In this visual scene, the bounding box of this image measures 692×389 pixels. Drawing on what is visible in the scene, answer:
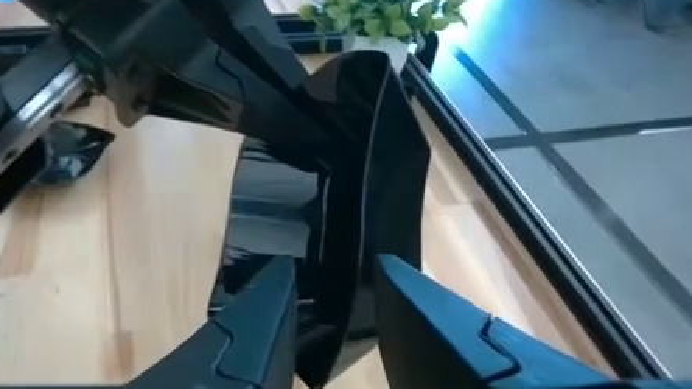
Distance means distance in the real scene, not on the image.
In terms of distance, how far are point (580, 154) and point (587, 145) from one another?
0.080 m

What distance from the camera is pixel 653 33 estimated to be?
118.33 inches

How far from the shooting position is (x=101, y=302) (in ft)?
1.181

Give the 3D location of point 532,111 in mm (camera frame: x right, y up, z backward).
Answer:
(794, 357, -2253)

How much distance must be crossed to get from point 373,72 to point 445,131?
430mm

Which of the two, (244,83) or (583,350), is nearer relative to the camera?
(244,83)

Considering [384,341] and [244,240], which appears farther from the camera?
[244,240]

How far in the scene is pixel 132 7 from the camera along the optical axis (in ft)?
0.491

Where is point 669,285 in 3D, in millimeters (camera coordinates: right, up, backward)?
(998, -282, -1657)

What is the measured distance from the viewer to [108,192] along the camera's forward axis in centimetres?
43.6

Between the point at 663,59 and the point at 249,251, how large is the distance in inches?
125.66

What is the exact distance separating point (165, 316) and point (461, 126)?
0.363 meters

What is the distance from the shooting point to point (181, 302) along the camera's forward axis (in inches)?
14.63

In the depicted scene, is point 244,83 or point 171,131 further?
point 171,131

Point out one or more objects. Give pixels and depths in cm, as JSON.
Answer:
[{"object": "plate", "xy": [358, 199], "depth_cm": 14.5}]

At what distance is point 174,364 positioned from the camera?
0.060m

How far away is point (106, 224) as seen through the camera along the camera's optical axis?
1.346ft

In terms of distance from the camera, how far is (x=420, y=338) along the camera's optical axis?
8.1cm
